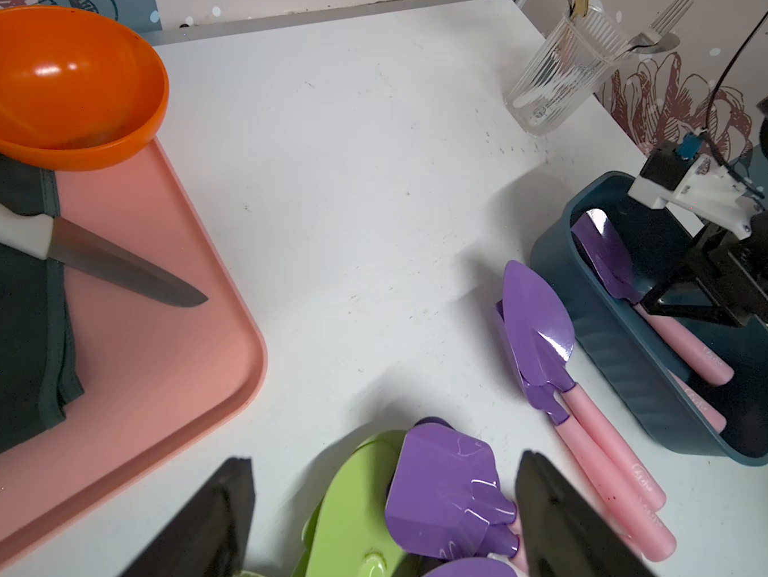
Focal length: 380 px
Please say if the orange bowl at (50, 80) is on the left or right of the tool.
My answer: left.
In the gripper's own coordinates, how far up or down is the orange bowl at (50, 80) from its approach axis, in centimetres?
The gripper should go 6.9 cm up.
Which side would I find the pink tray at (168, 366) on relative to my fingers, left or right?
That's left.
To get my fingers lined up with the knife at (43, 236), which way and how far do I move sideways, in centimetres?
Probably 20.7 cm left.
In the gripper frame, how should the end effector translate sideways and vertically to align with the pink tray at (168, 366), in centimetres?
Shift 13.5 cm left and 7.7 cm down.
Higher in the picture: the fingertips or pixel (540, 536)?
The fingertips are higher in the picture.
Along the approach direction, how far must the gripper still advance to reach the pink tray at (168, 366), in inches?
4.7 in ahead.
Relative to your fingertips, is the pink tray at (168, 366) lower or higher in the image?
The pink tray at (168, 366) is higher in the image.
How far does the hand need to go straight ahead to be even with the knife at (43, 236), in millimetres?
About 148 mm, forward only.
